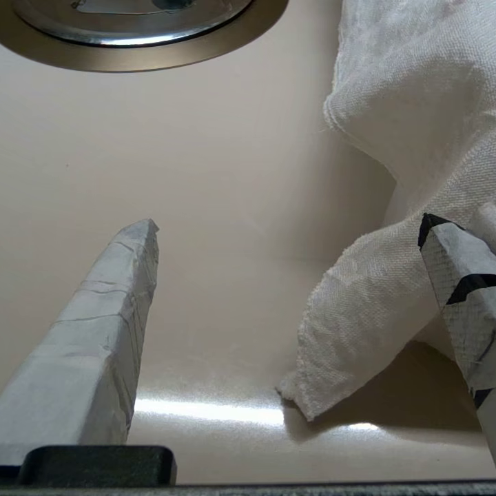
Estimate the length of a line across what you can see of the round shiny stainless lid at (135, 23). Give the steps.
Physical size ≈ 15.4 cm
Endpoints: (28, 23), (223, 23)
Size in pixels = 223 - 28 = 195 px
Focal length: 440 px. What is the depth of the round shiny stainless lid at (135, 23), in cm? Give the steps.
Distance = focal length × physical size / size in pixels = 440 × 15.4 / 195 = 34.7 cm
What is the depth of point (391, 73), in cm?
14.9
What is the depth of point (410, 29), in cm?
15.5
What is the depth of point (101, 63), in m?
0.319
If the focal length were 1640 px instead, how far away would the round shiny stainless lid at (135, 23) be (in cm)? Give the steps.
Distance = focal length × physical size / size in pixels = 1640 × 15.4 / 195 = 129.5 cm
